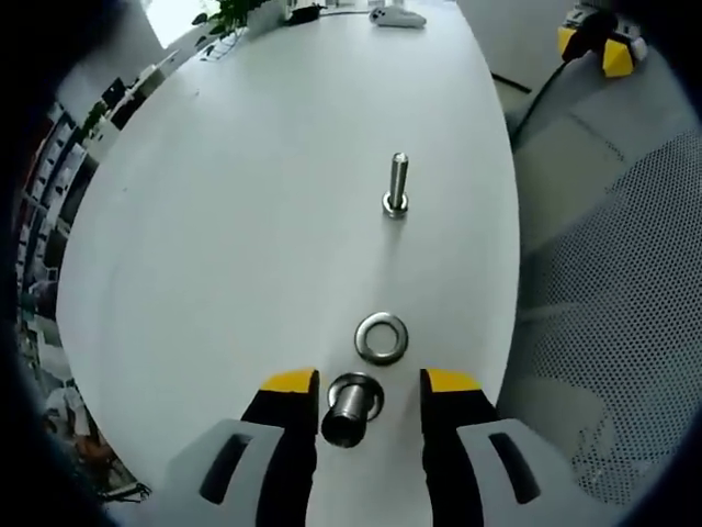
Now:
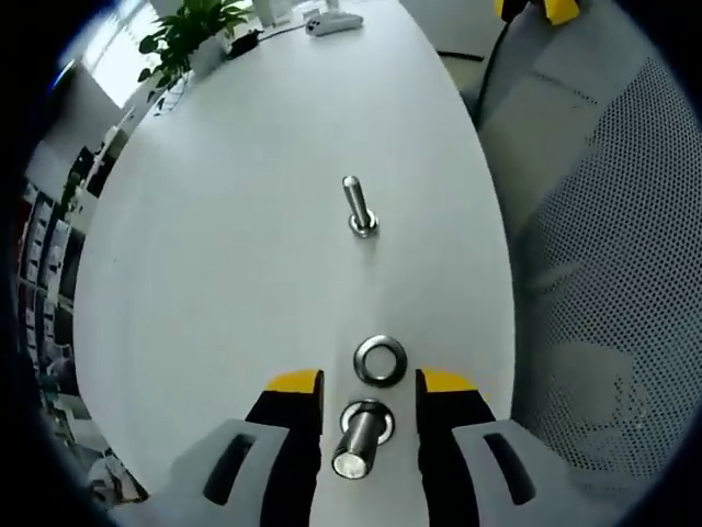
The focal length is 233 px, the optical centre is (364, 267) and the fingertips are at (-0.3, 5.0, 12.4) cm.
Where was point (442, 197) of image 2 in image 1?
[470, 201]
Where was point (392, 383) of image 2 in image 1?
[389, 362]
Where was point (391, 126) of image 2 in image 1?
[434, 126]
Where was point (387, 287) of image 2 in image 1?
[404, 269]
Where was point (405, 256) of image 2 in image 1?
[426, 245]
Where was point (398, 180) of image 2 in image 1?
[433, 176]
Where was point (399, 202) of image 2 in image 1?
[428, 197]
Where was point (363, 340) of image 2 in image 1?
[368, 315]
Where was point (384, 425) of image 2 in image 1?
[372, 401]
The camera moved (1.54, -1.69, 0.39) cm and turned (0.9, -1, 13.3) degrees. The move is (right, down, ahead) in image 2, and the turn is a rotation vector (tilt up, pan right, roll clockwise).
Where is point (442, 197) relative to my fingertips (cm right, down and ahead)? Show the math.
Same point in image 1: (470, 201)
Lens distortion: too large to triangulate
Depth by eye ~ 17.8 cm
Right of the camera ~ 6.4 cm
Down from the camera ~ -5.8 cm
From the fingertips = (right, down, depth) - fingertips = (6.4, -5.8, 17.8) - (-0.3, 5.0, 12.4) = (6.7, -10.8, 5.4) cm
Would the fingertips close on that exact spot? no
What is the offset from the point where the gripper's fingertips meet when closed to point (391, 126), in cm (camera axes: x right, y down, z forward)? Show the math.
Same point in image 1: (434, 126)
Lens distortion: too large to triangulate
Depth by eye ~ 20.6 cm
Right of the camera ~ 2.7 cm
Down from the camera ~ -14.4 cm
From the fingertips = (right, down, depth) - fingertips = (2.7, -14.4, 20.6) - (-0.3, 5.0, 12.4) = (3.0, -19.4, 8.2) cm
Would the fingertips close on that exact spot? no
